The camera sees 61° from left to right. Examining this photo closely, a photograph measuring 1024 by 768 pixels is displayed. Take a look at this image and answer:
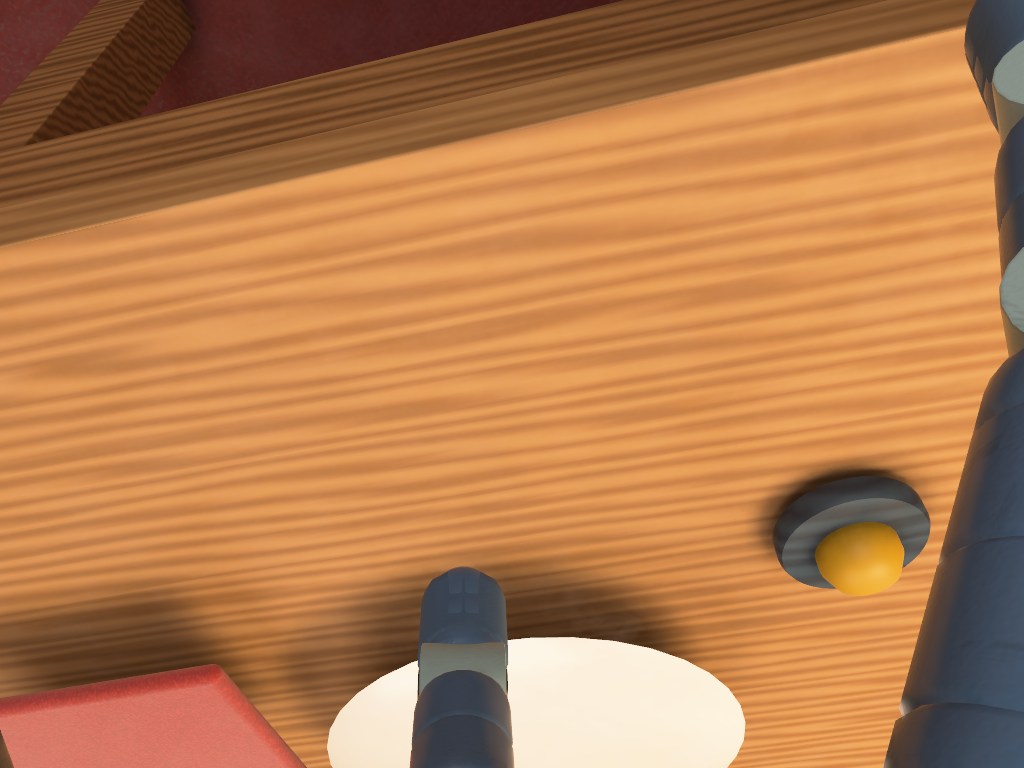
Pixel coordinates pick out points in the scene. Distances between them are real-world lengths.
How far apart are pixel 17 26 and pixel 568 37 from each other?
85.7cm

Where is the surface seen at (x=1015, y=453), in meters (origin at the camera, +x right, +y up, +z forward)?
(0.037, -0.005, 0.064)

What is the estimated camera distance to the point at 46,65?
0.827 m

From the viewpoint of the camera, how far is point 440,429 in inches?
19.83

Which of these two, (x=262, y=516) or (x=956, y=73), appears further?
(x=262, y=516)

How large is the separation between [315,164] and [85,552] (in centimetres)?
32.7

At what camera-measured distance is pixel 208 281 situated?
43.0 centimetres

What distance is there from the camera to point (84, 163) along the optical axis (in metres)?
0.522

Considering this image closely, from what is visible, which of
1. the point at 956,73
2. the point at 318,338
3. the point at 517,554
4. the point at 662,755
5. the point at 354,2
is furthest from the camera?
the point at 354,2

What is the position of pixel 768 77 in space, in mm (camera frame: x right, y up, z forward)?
(110, 131, 371)

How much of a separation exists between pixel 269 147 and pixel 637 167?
180 millimetres

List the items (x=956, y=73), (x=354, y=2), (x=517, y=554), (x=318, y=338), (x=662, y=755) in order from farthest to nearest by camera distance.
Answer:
(x=354, y=2), (x=662, y=755), (x=517, y=554), (x=318, y=338), (x=956, y=73)

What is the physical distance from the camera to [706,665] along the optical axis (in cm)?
68.8

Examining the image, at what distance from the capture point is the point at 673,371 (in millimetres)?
481

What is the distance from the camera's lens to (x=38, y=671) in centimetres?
65.7

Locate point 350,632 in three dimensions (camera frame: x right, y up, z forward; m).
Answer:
(-0.119, -0.183, 0.638)

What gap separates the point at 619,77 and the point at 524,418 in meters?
0.195

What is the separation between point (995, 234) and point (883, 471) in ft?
0.564

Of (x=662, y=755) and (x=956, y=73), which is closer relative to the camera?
(x=956, y=73)

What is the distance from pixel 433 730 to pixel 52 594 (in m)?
0.546

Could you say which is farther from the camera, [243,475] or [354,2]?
[354,2]

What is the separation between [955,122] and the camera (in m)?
0.389

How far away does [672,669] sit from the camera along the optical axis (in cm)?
57.4
